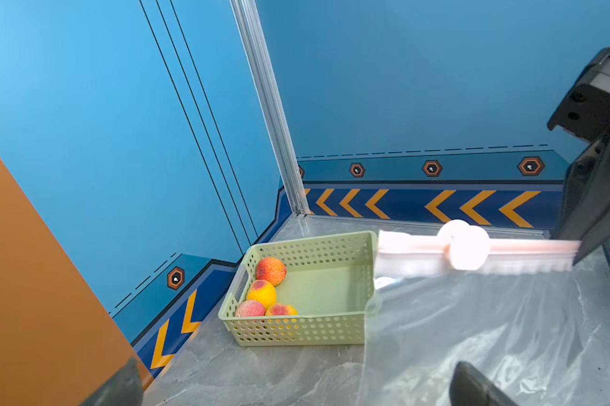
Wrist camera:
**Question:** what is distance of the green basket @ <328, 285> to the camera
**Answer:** 68.7 cm

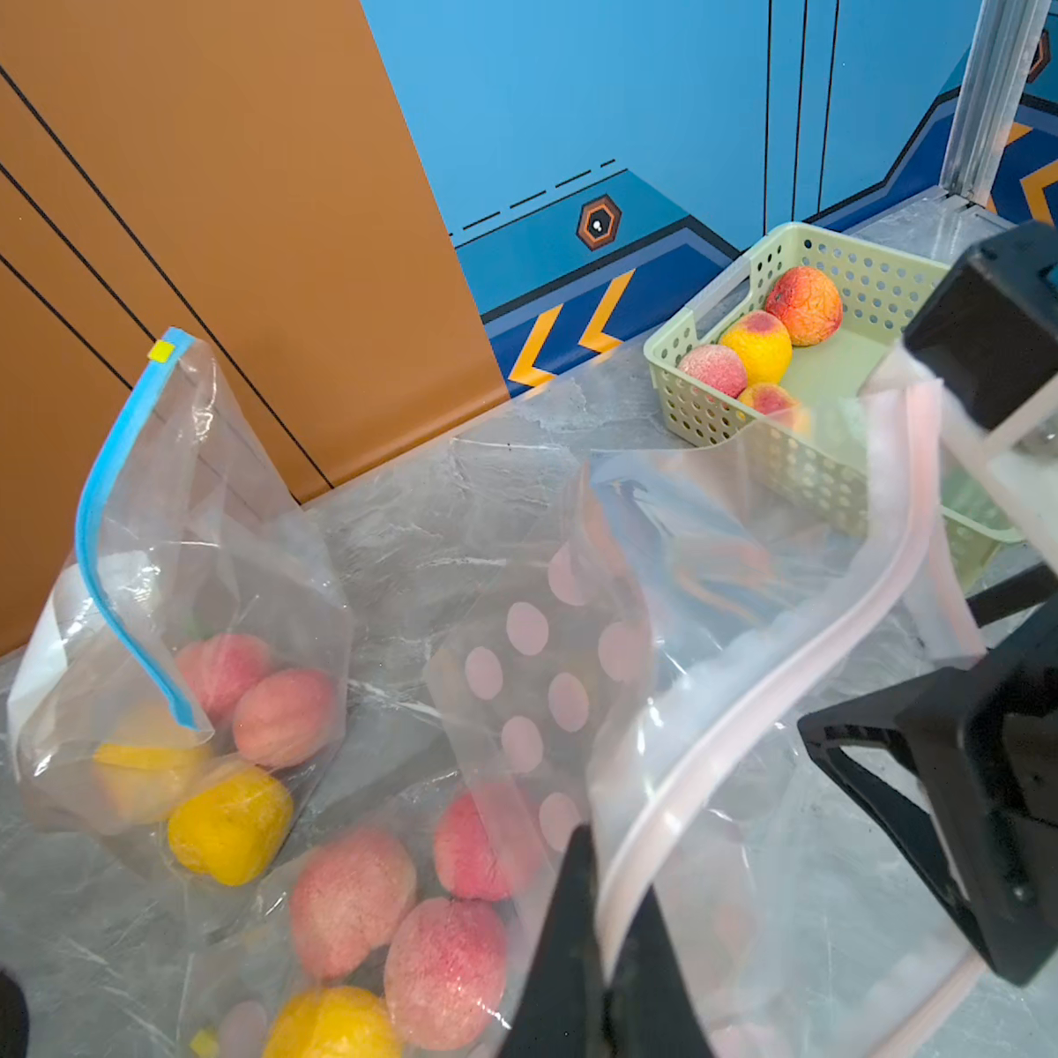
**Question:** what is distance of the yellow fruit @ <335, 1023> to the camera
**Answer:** 28.9 cm

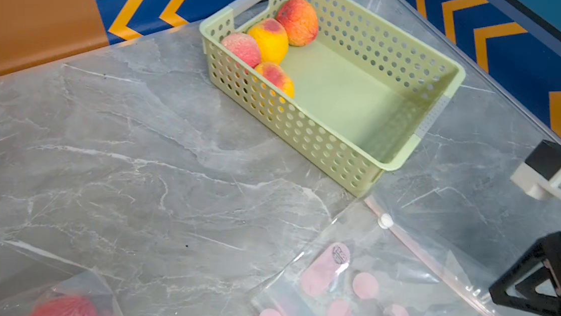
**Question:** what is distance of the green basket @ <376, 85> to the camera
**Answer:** 52.3 cm

